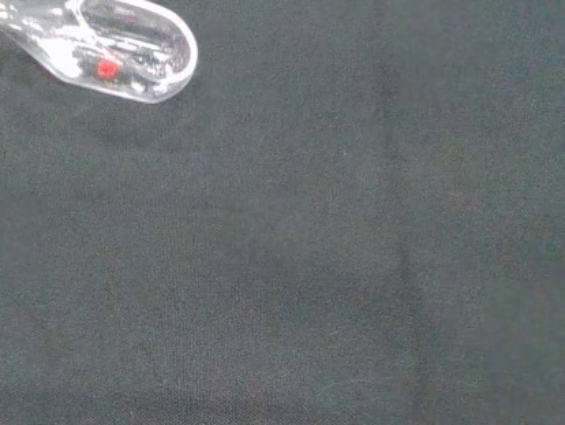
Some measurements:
Let me know the depth of the point at (15, 119). Use inches. Answer: 11.5 inches
Distance of the point at (85, 351) from the lens in inches? Answer: 10.1 inches
in the picture how much farther away the point at (213, 33) is than the point at (491, 377)
Use inches. Answer: 1.9 inches
What's the length of the vector from the point at (85, 351) to the point at (210, 62) in inches? Answer: 5.0 inches
Guess how far the point at (109, 245) is from the lens. Use inches. Answer: 10.9 inches
At what distance from the camera does the point at (257, 334) appear in inches? Answer: 10.7 inches
what's the real distance the point at (213, 33) to the point at (15, 119)
Use inches. Answer: 3.4 inches
If I'm looking through this camera, how far away is the point at (210, 62) in inches? Answer: 12.7 inches
